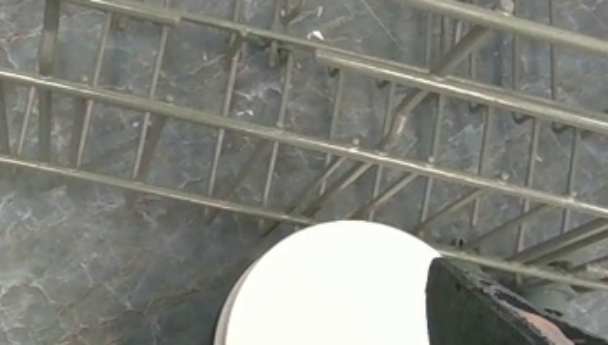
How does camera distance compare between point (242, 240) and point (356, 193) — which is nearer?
point (242, 240)

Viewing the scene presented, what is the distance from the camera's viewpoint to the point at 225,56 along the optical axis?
45.5cm

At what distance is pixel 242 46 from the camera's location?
0.461 meters

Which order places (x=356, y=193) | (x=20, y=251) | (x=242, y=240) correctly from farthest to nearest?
(x=356, y=193), (x=242, y=240), (x=20, y=251)

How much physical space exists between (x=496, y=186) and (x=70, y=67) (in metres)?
0.252

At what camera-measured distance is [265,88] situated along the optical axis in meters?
0.456

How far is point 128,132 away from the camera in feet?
1.378

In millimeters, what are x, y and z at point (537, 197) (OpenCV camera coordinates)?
(87, 9, 299)

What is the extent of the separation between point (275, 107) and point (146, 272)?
0.127 m

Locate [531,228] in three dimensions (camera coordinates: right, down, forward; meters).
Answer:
(0.136, 0.034, 0.476)

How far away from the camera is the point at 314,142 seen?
0.889 feet

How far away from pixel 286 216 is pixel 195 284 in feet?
0.202

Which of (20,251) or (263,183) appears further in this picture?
(263,183)

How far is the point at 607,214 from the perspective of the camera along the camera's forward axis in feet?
1.001

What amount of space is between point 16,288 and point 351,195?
19.4 centimetres

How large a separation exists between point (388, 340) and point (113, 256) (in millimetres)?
159

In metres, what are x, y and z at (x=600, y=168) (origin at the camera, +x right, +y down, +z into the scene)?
(0.187, -0.002, 0.507)

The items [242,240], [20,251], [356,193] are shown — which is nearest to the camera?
[20,251]

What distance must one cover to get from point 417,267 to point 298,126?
15.2 centimetres

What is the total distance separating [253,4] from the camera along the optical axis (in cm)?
47.4

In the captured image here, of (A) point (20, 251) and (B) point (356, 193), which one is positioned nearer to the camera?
(A) point (20, 251)

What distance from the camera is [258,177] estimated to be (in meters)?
0.434

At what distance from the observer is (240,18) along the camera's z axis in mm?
468
